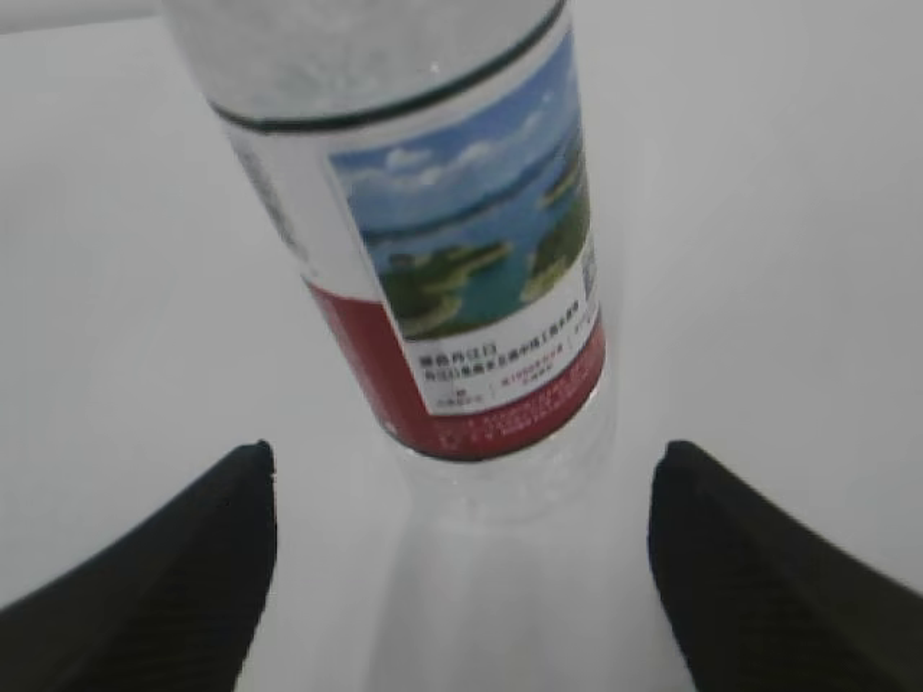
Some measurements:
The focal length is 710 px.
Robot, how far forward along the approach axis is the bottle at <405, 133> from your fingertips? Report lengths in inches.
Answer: approx. 0.2 inches
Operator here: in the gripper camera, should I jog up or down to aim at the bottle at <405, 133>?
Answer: up
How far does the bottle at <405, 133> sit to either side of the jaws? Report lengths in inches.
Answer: left: 0.3 inches
